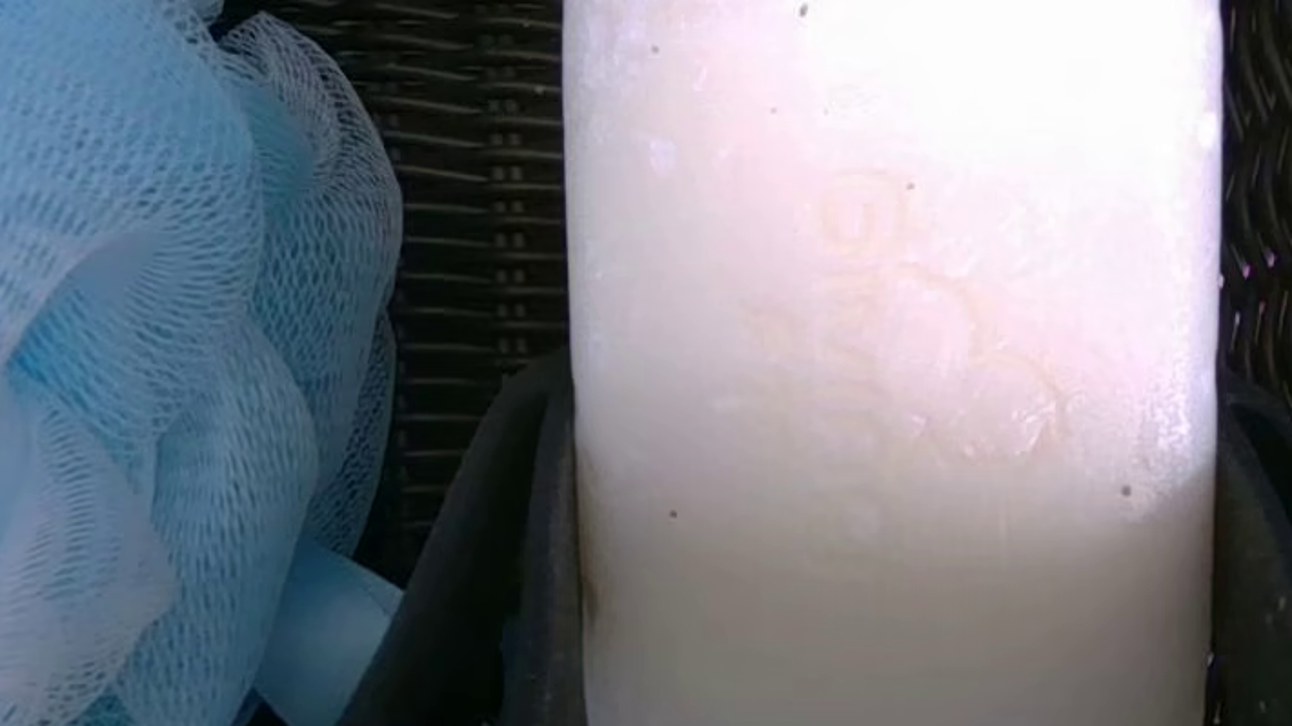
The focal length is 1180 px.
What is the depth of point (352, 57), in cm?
19.9
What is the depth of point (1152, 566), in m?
0.11
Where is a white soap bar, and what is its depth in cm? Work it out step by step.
Position in the image: (894, 82)
Edges: (574, 361), (1215, 350)
Size in pixels = sqrt((1215 - 574)**2 + (361 - 350)**2) = 641 px
Actual size ~ 6.1 cm
Depth = focal length * actual size / size in pixels = 1180 * 6.1 / 641 = 11.2 cm
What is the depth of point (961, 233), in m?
0.11
